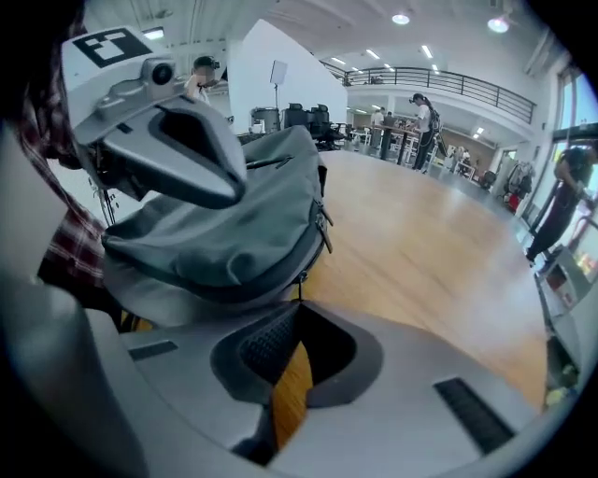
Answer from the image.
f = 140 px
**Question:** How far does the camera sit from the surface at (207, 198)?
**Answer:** 8.3 cm.

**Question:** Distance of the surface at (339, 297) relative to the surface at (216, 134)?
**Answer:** 19.7 cm.

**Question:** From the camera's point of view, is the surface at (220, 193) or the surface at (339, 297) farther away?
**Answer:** The surface at (339, 297).

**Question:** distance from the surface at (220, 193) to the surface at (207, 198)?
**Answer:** 1.0 cm.

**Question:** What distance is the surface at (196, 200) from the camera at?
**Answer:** 8.3 cm.

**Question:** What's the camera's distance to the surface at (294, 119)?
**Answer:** 260.2 cm.

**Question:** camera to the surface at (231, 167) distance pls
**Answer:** 8.9 cm.

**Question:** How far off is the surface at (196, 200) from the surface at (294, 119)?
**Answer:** 355.9 cm.

